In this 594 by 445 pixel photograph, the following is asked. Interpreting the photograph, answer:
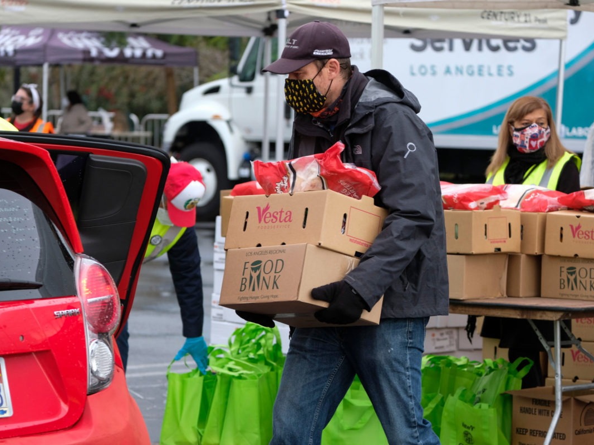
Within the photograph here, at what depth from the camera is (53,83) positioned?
5133 cm

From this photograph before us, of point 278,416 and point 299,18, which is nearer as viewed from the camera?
point 278,416

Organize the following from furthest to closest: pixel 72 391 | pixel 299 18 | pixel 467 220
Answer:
pixel 299 18 → pixel 467 220 → pixel 72 391

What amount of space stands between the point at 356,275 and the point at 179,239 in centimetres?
433

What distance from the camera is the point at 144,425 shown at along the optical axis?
5.60 metres

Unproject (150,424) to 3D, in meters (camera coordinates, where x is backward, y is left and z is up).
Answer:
(-9.98, 0.90, -1.23)

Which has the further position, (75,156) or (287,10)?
(287,10)

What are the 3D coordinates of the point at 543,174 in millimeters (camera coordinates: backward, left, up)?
(-9403, -1417, 273)

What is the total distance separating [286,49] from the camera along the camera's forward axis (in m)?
6.07

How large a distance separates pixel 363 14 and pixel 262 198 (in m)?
7.91

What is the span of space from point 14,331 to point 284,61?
1.69m

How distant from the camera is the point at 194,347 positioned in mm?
10002

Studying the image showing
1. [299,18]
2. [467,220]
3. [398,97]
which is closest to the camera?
[398,97]

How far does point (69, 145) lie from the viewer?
6.38 metres

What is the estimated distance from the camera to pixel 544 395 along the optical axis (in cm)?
824

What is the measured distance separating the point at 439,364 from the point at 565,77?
14.1 metres

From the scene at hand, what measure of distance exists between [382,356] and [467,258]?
1947mm

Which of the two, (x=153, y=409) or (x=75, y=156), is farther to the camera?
(x=153, y=409)

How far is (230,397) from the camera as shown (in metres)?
8.29

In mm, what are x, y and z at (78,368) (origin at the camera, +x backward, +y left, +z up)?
(-5033, 673, -450)

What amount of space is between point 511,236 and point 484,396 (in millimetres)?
1057

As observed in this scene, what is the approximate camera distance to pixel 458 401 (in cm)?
820

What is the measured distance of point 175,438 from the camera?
8.50 m
